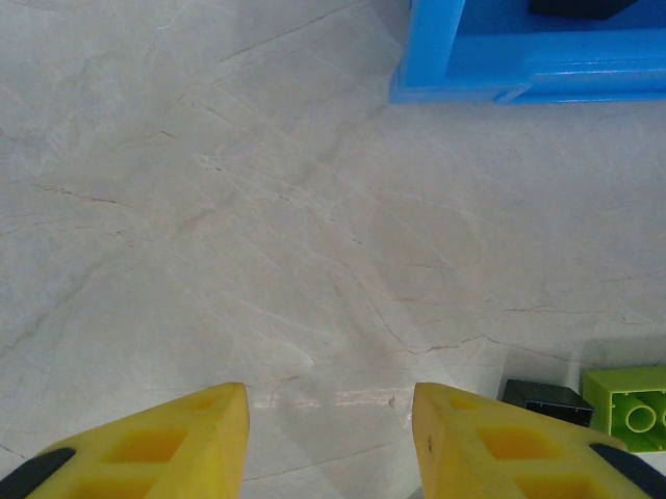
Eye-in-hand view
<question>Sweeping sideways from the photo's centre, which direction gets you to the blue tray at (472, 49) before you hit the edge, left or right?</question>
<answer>Right.</answer>
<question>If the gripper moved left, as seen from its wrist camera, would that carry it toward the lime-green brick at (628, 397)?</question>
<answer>No.</answer>
